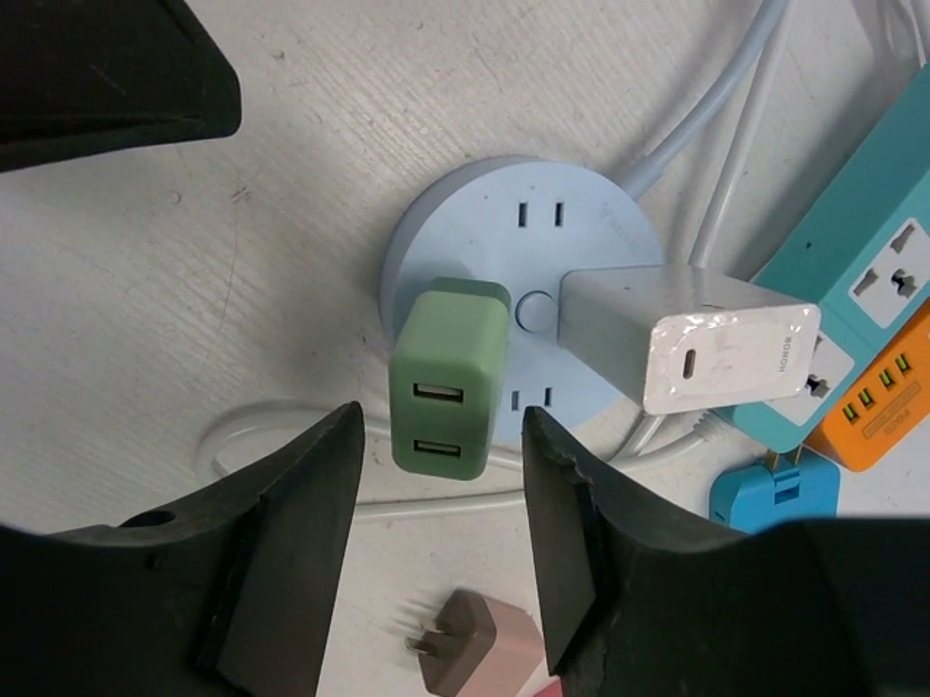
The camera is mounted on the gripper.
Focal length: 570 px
> If the only one of the teal power strip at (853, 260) and the green plug left unmoved is the one nearest the lens, is the teal power strip left unmoved?
no
> To widen the gap between the green plug and the white adapter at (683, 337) by moving only the green plug, should it be shoved right or left in the image?
left
> Would sliding the white adapter rightward in the image start closing the horizontal gap to the green plug?
no
> Which half of the photo, left or right, would you crop off to get rid of the teal power strip?
right
> If you had to point to where the teal power strip isn't, would you point right or left of centre?
left
